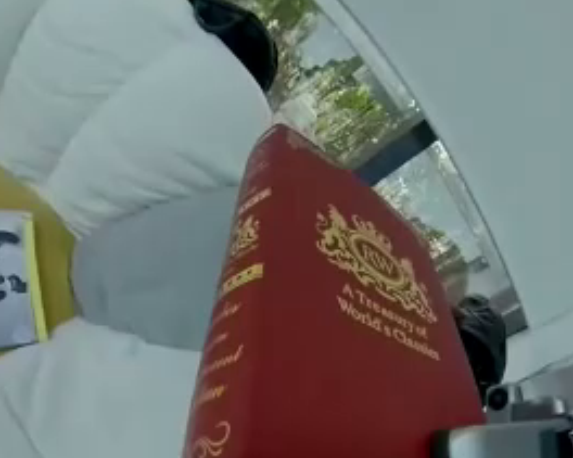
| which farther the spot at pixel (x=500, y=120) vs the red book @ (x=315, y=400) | spot at pixel (x=500, y=120) |
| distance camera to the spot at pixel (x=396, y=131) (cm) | 96.7 |
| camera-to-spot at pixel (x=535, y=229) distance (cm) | 94.4 |
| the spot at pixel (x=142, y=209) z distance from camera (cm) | 46.4 |
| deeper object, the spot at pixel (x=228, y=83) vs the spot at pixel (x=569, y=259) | spot at pixel (x=569, y=259) |
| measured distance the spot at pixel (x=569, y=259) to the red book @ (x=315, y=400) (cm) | 133.2 |
